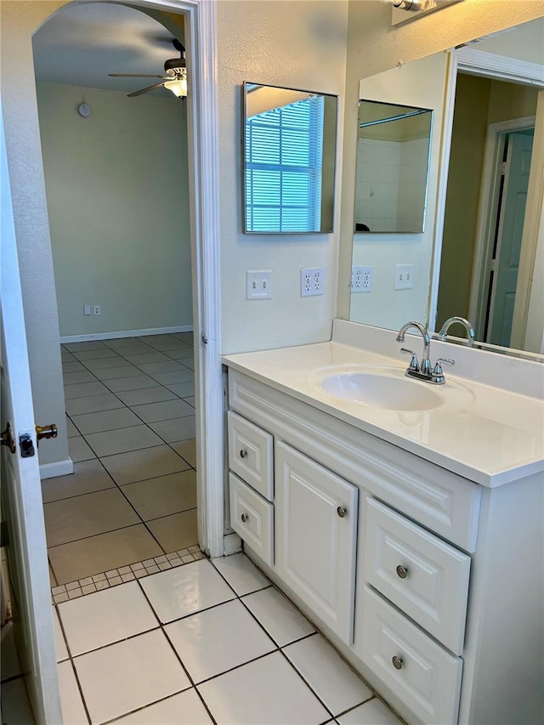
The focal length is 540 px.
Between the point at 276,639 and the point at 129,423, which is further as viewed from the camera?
the point at 129,423

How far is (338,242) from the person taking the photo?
2.18m

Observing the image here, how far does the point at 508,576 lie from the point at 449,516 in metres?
0.19

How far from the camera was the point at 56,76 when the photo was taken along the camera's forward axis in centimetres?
510

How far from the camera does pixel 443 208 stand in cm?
178

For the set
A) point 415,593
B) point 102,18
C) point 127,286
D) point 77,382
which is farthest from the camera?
point 127,286

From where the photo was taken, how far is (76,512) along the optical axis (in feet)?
8.33

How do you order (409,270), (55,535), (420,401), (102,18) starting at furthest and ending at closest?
(102,18) > (55,535) > (409,270) > (420,401)

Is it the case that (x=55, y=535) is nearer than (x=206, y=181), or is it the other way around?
(x=206, y=181)

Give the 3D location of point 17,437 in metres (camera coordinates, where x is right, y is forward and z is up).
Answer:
(-0.51, 1.08, -0.15)

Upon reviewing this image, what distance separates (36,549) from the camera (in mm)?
1120

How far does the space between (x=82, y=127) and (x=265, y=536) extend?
5.14m

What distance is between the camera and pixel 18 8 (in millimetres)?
2281

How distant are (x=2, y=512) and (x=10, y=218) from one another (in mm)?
1005

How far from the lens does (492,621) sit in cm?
117

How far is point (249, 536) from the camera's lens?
6.69ft

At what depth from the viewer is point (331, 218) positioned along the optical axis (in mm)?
2125

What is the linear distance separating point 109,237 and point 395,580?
5.38 metres

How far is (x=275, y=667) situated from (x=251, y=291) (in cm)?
126

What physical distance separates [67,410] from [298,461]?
265cm

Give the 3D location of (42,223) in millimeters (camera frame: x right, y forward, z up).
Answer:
(-1098, 2562, 662)

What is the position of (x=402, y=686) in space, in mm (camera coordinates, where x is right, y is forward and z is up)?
(330, 1357, -819)

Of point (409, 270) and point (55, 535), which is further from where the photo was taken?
point (55, 535)
